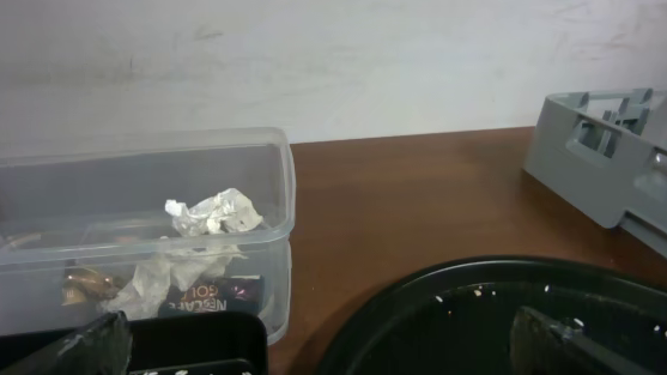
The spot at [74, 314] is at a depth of 260 millimeters.
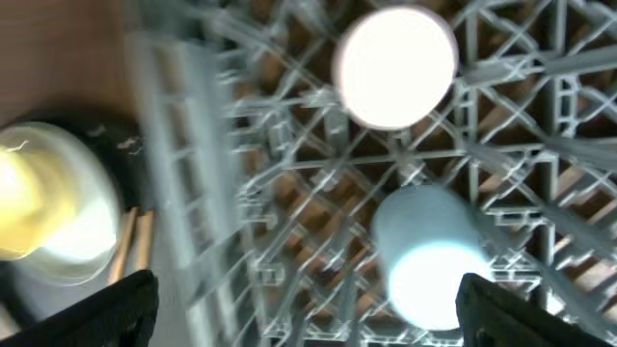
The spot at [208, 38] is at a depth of 266 millimeters.
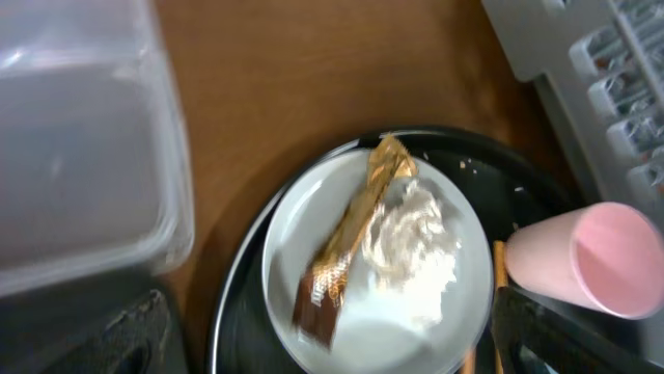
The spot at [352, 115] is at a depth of 314 millimeters.
